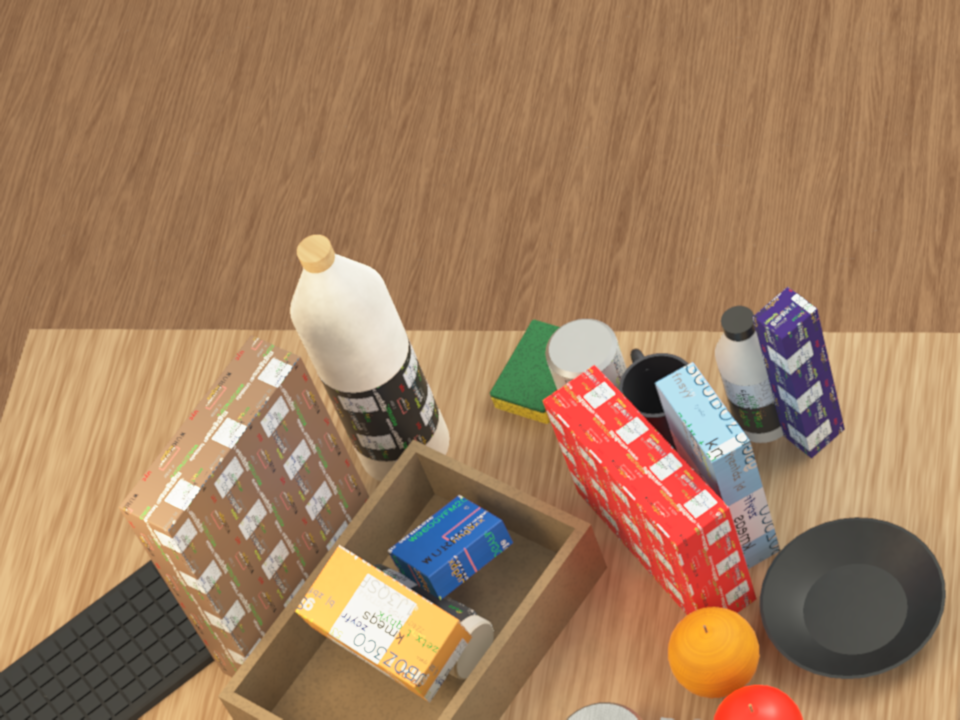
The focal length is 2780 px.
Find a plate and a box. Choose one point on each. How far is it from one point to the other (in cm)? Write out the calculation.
Plate: pixel (852, 598), depth ~ 242.6 cm
Box: pixel (799, 371), depth ~ 242.3 cm
Gap across the image ~ 20.4 cm
Depth gap = 242.6 - 242.3 = 0.3 cm
Total distance = sqrt(gap across the image**2 + depth gap**2) = sqrt(20.4**2 + 0.3**2) = 20.4 cm
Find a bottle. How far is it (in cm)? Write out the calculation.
Pixel: (364, 358)
Edges: (317, 371), (405, 333)
Apparent span = sqrt((405 - 317)**2 + (371 - 333)**2) = 96 px
Actual span ~ 8.6 cm
Distance from the camera = focal length * actual span / apparent span = 2780 * 8.6 / 96 = 249.0 cm
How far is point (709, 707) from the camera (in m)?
2.40
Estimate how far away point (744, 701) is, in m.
2.32
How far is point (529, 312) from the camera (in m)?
3.69
